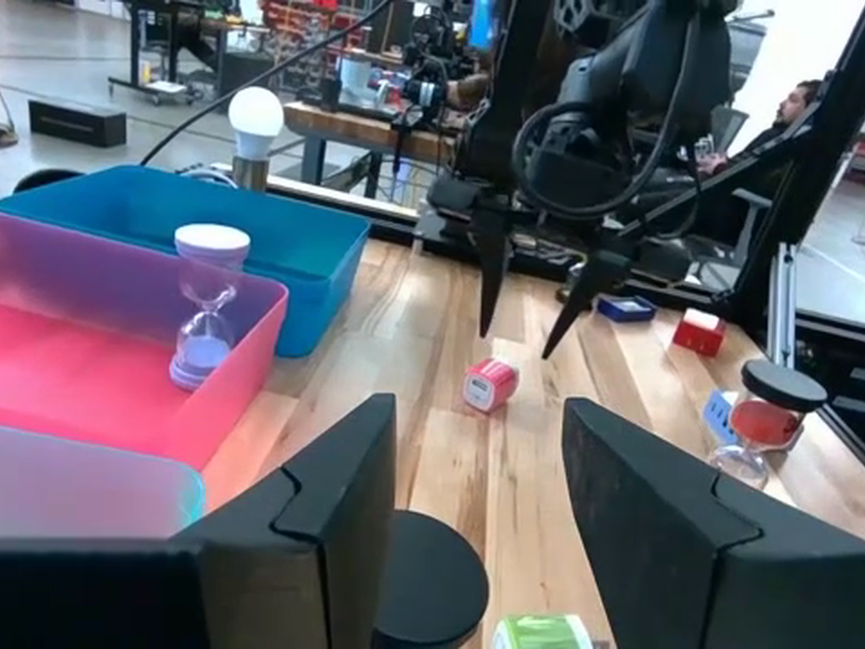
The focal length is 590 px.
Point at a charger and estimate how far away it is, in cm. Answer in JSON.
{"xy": [489, 383], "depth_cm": 41.1}
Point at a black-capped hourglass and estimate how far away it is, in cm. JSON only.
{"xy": [426, 575], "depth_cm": 16.4}
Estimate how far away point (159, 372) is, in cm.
39.7
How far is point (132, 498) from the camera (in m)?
0.234
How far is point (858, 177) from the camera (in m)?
3.726
